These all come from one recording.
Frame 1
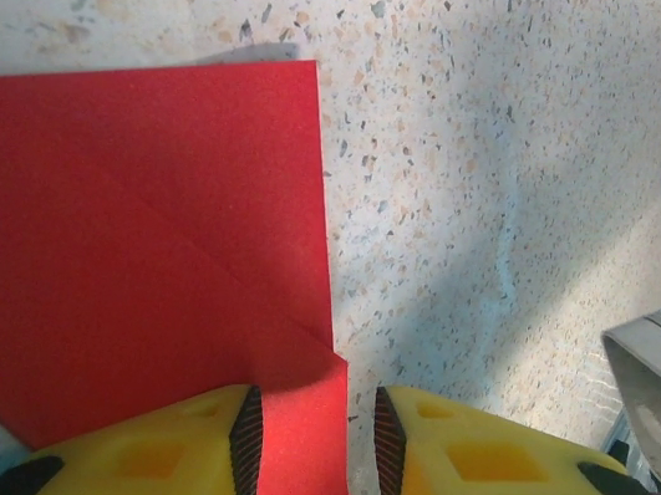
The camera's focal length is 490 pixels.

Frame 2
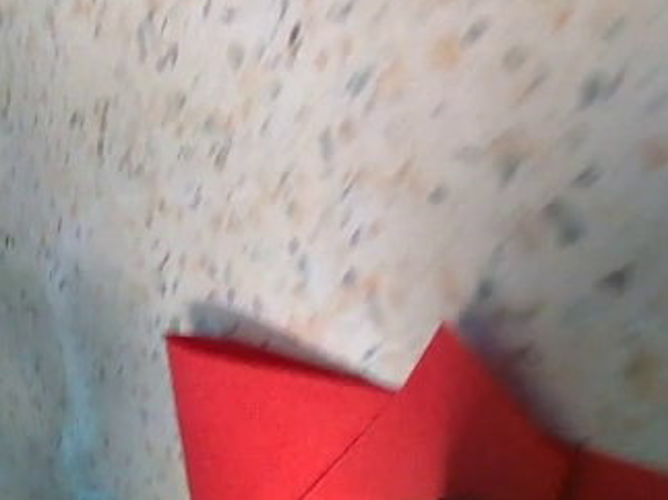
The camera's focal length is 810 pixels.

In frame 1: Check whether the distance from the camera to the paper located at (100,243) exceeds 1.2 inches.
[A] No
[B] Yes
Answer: B
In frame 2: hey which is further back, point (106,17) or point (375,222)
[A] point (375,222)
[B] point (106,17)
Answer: B
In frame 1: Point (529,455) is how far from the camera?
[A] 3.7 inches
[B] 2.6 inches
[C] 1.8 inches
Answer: B
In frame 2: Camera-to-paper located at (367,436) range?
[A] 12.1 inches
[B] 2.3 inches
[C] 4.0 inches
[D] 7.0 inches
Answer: C
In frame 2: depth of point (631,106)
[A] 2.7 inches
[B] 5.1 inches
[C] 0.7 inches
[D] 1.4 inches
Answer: A
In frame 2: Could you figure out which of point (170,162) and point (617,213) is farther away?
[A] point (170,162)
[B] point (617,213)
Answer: A
